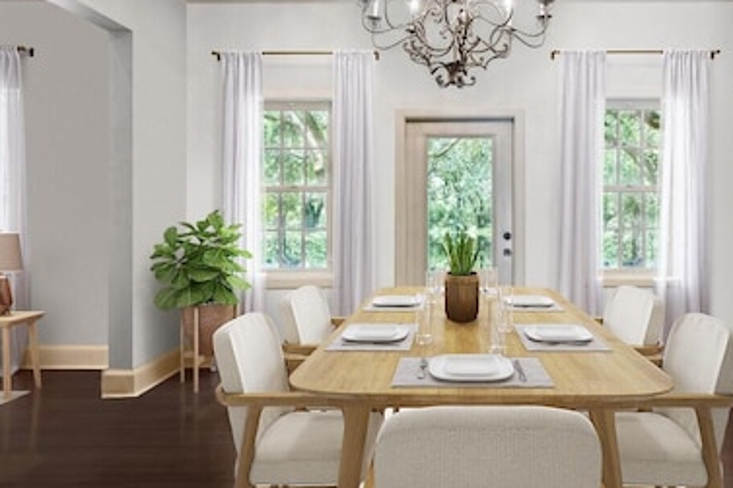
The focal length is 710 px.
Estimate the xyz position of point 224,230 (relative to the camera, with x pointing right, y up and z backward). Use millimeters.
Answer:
(-1000, 106, -5232)

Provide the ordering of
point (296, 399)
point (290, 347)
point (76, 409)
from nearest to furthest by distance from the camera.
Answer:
point (296, 399) → point (290, 347) → point (76, 409)

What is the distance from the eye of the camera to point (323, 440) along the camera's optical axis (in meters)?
2.27

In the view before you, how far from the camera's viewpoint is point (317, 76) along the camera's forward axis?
5603mm

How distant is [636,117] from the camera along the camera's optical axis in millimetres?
5376

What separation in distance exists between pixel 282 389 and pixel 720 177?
13.6 feet

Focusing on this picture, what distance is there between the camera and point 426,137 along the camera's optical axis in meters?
5.56

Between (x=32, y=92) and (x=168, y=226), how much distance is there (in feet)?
5.08

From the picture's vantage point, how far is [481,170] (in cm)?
555

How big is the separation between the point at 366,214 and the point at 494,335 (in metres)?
3.17

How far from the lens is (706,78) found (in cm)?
511

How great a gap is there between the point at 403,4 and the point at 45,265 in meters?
3.42

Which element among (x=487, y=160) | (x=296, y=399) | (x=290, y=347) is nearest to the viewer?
(x=296, y=399)

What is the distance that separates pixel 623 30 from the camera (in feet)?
17.1

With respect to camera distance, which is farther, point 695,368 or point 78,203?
point 78,203

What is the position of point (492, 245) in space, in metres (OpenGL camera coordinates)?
(1.01, -0.01, -5.55)

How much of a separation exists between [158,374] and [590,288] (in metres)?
3.21

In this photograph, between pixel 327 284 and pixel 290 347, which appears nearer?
pixel 290 347

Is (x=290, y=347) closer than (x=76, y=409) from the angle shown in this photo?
Yes

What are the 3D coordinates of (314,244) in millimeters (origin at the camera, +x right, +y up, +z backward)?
(-407, 7, -5796)

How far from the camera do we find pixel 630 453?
2.09 meters

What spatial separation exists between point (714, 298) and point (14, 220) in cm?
542

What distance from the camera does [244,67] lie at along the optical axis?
5571 millimetres
